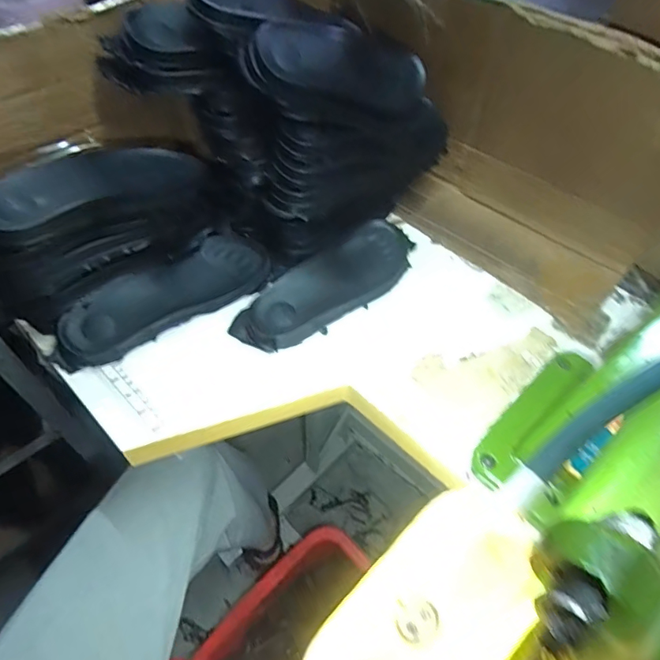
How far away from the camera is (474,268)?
609 millimetres

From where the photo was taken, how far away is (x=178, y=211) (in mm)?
545

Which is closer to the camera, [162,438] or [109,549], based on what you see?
[162,438]

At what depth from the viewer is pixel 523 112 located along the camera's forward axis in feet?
1.933

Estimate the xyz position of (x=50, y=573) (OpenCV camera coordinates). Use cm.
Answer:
(-29.9, 26.1, 51.1)

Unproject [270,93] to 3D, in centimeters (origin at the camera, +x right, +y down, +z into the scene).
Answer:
(-6.3, -25.0, 50.3)

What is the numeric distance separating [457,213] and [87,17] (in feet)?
1.635

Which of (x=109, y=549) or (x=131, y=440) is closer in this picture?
(x=131, y=440)

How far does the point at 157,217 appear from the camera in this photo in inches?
20.87

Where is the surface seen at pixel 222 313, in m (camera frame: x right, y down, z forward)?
(-0.125, -0.020, 0.554)

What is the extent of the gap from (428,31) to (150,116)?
0.351 m

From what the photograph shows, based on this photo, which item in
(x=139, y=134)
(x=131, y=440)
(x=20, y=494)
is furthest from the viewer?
(x=20, y=494)

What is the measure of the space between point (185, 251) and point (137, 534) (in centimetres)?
33.1

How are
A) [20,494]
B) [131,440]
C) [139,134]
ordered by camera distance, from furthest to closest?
[20,494]
[139,134]
[131,440]

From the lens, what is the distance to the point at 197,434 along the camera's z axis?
46.3cm

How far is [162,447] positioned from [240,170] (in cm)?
32.0

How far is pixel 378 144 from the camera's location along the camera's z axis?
1.872 ft

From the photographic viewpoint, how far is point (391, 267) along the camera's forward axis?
58.9 cm

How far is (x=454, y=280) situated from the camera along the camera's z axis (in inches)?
23.40

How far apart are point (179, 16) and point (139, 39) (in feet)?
0.165

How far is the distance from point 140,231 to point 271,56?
22.8cm

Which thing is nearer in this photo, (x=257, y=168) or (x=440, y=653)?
(x=440, y=653)

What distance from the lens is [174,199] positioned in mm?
541
